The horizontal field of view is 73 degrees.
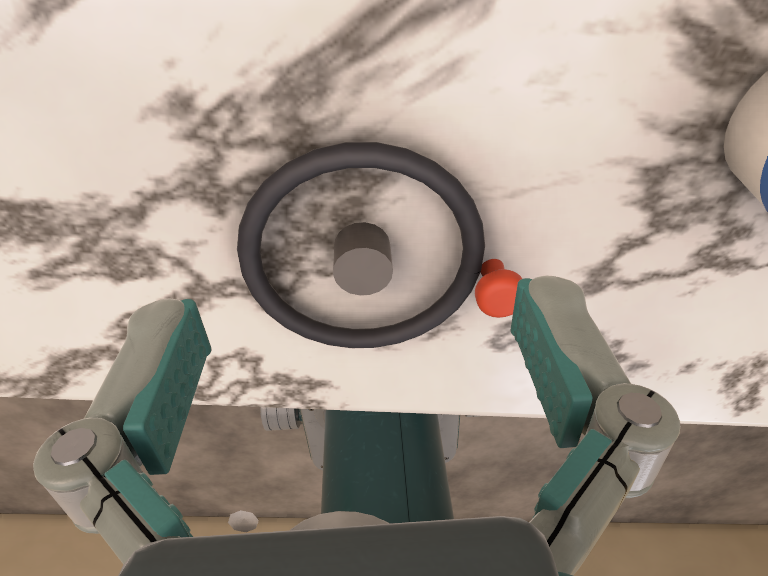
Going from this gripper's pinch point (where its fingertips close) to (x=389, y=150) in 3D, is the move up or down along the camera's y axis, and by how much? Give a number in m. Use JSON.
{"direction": "up", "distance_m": 0.058}

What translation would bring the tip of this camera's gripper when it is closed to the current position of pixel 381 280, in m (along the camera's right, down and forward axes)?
(0.005, -0.009, 0.110)

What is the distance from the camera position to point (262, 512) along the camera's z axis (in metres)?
1.891

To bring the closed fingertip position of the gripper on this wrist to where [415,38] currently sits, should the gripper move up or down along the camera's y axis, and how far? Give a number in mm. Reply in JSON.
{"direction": "up", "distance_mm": 95}

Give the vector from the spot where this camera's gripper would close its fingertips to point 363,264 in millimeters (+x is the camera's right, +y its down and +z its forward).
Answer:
(-3, -15, 104)

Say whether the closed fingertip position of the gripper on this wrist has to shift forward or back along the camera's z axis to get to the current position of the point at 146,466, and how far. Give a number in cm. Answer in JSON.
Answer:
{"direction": "back", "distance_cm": 2.5}

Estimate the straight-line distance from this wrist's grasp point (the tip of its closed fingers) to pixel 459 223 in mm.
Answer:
113

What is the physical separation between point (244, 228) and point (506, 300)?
11.4 cm

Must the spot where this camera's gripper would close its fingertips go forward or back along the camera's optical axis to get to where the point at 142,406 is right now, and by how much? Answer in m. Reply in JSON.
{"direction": "back", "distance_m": 0.029}

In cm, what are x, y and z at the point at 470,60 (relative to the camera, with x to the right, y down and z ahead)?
(3.2, -8.4, 19.4)

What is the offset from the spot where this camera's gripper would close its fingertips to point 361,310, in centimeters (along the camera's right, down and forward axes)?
(-0.6, 0.6, 14.9)

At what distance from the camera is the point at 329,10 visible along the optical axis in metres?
0.181

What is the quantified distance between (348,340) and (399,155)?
100mm

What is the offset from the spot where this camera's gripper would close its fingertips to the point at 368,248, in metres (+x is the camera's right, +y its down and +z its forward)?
(-0.001, -0.022, 0.099)

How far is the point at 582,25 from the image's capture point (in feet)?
0.617

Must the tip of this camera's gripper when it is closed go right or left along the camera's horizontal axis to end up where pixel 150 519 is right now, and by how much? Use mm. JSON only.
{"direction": "left", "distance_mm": 28}

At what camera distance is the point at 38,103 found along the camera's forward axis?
195 millimetres

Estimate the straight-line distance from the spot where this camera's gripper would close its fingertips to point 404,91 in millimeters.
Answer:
114

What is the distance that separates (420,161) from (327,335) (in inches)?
3.95

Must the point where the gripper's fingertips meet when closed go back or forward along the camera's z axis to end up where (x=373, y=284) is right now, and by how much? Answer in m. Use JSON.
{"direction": "forward", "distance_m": 0.111}
